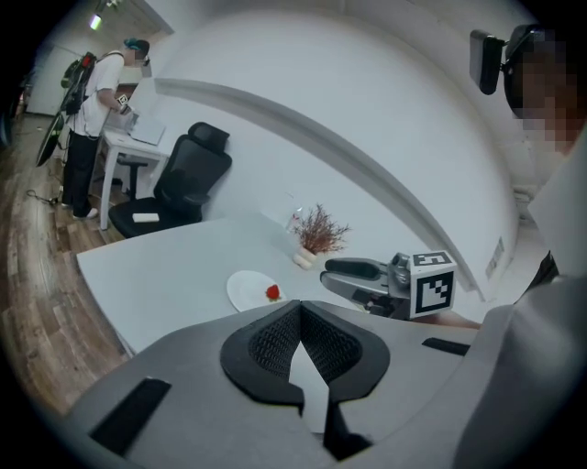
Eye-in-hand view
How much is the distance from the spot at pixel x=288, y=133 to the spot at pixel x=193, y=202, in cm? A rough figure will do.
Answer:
~81 centimeters.
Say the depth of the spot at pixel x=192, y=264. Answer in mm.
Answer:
~269 millimeters.
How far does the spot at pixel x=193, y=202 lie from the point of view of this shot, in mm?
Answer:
~596 millimeters.
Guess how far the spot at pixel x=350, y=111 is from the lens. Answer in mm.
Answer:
~696 millimeters.
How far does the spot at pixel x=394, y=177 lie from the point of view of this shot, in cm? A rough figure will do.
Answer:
~77 centimeters.
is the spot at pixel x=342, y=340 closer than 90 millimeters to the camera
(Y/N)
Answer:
Y.
